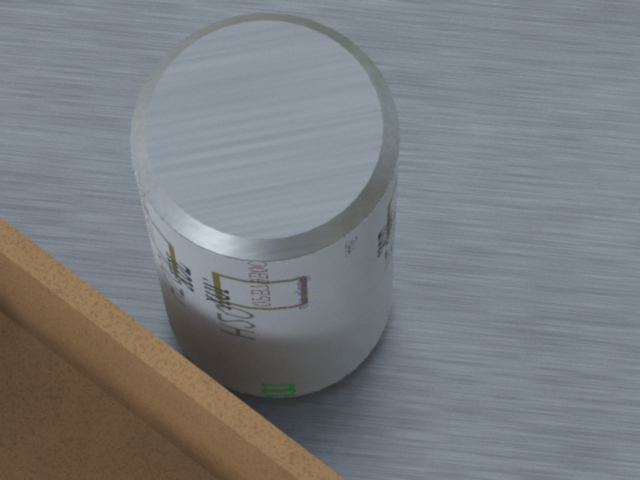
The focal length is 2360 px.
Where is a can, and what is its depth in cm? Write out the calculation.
Location: (270, 200)
Edges: (141, 199), (395, 211)
Span in the image = √((395 - 141)² + (211 - 199)²) = 254 px
Real span ≈ 6.6 cm
Distance = focal length · real span / span in the image = 2360 · 6.6 / 254 = 61.3 cm
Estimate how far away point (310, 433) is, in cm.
67.4
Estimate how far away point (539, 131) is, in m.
0.706
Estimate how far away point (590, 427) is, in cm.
67.3
